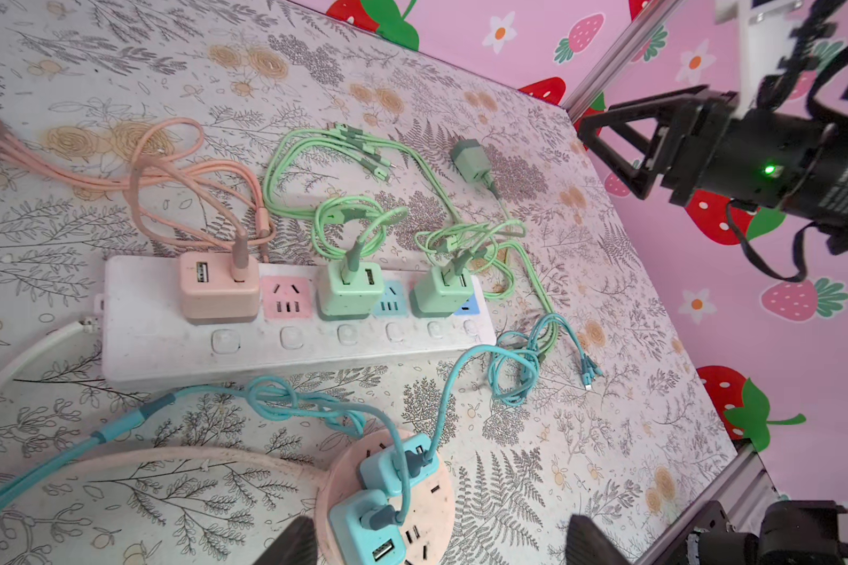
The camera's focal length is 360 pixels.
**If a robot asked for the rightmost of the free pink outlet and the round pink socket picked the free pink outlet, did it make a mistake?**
yes

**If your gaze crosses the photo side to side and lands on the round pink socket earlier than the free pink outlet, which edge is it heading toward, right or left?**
left

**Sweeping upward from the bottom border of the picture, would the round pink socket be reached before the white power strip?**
yes

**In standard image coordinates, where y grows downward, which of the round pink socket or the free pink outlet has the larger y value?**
the round pink socket

